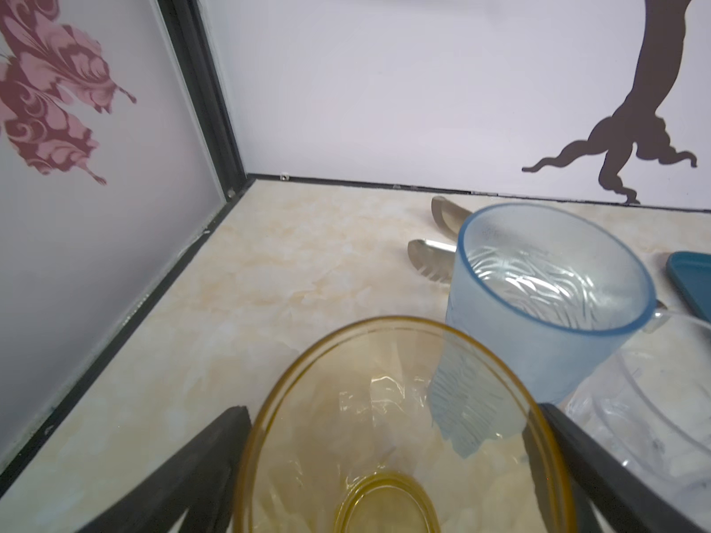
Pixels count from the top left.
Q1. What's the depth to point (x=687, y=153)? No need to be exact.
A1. about 37cm

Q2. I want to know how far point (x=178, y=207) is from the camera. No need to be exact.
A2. about 41cm

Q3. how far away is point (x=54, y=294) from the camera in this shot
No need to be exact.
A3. about 28cm

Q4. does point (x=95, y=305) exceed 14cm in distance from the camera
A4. yep

